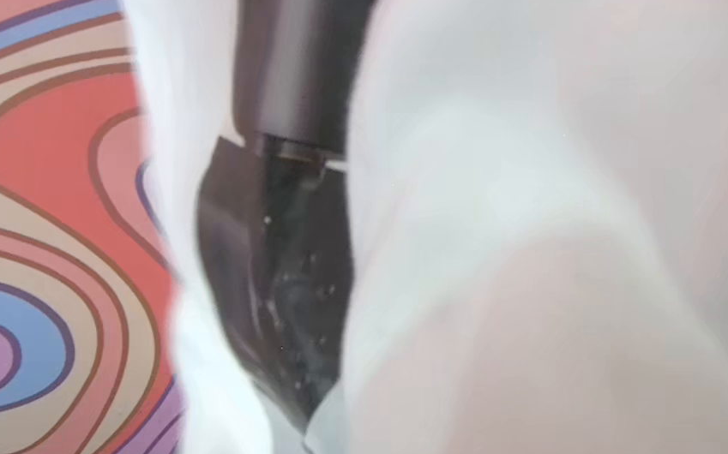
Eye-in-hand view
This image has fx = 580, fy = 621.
**Question:** From where this photo was taken, how far away is point (17,123), in cm?
**Answer:** 30.2

**Question:** How much deeper does point (127,310) sit in the image than point (46,98), in cm?
**Answer:** 9.1

**Question:** How far apart are point (17,123) and point (127,310) in real space, point to point, in cm?
**Answer:** 13.0

**Question:** Give me the depth of point (147,446). Measure in cm.
**Answer:** 46.7

**Question:** Measure the straight-line distance from point (84,284) to point (51,311). Measure in cm.
**Answer:** 2.4

**Question:** Between point (46,98) and point (147,446), what's the distance, in cm?
**Answer:** 26.4

